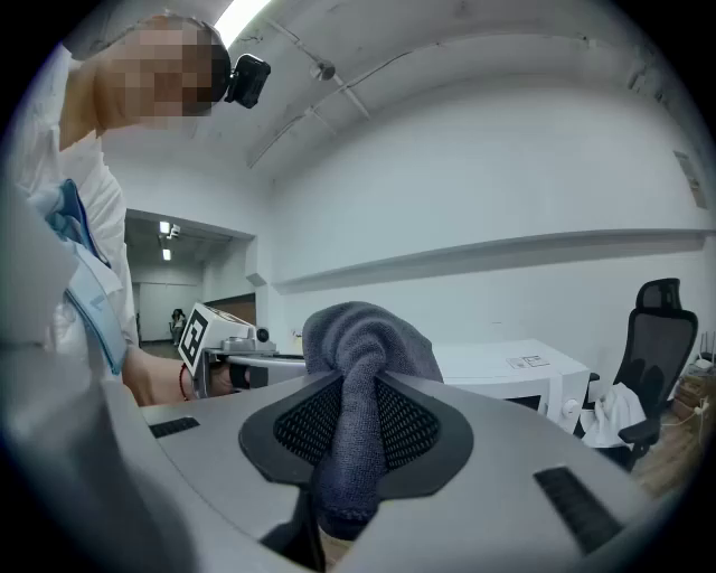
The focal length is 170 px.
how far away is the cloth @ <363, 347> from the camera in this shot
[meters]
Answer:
0.106 m
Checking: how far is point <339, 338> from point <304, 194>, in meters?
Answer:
2.163 m
